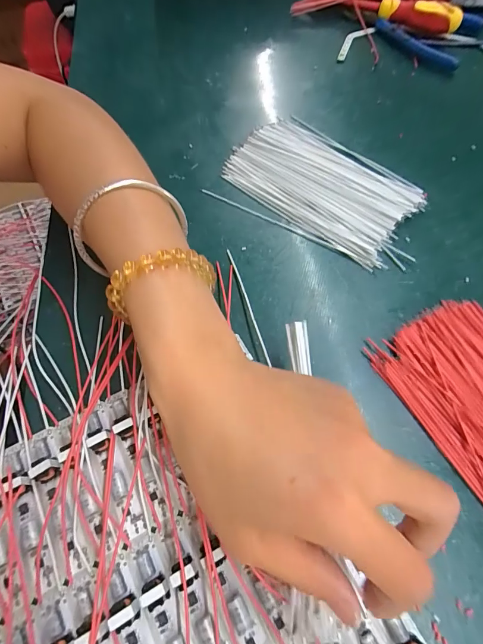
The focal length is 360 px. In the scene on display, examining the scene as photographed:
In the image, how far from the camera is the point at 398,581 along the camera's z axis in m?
0.120

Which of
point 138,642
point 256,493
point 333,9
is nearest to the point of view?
point 256,493

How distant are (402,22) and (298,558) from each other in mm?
467

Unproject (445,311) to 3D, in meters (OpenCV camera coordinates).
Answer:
(0.131, -0.007, 0.229)

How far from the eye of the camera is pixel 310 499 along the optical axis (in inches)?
4.68

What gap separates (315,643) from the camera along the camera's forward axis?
0.537 feet

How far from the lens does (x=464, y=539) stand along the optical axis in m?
0.183

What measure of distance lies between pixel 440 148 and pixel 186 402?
30.2cm

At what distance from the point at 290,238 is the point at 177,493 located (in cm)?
18.5

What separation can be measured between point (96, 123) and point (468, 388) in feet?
0.900

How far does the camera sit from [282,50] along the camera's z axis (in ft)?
1.161

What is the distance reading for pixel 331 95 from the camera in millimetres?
323

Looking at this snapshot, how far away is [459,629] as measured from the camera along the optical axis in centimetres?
16.8

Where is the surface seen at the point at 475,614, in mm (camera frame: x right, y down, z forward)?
(109, 136, 170)

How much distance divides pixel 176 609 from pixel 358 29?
19.45 inches

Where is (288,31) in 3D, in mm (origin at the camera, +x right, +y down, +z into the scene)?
(49, -298, 358)

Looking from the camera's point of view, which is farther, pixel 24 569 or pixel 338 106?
pixel 338 106

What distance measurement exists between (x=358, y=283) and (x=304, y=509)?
0.168m

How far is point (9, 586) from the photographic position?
0.172m

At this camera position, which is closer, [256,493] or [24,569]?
[256,493]

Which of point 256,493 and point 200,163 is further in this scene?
point 200,163

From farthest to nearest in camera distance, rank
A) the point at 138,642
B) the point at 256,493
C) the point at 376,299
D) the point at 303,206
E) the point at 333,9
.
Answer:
the point at 333,9 → the point at 303,206 → the point at 376,299 → the point at 138,642 → the point at 256,493

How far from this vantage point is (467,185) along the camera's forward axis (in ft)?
0.928
